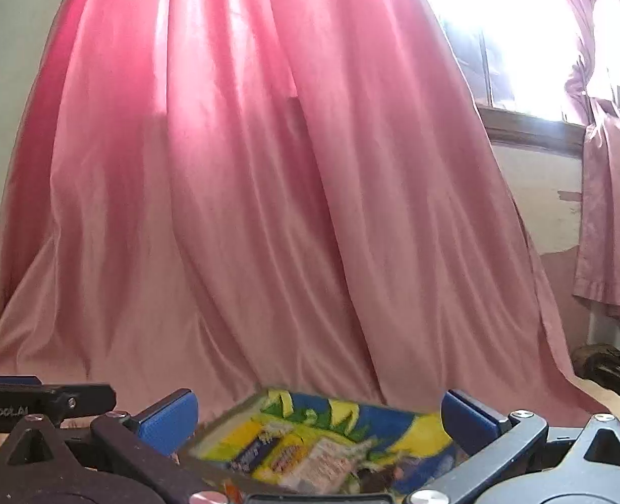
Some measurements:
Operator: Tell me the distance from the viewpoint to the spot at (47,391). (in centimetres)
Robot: 14.5 centimetres
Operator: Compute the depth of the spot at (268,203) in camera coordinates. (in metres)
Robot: 0.669 metres
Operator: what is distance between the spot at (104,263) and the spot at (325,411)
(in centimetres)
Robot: 49.4 centimetres
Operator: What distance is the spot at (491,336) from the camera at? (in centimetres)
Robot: 54.7 centimetres
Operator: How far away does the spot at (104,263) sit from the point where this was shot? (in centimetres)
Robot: 65.1 centimetres
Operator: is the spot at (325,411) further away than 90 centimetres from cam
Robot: no
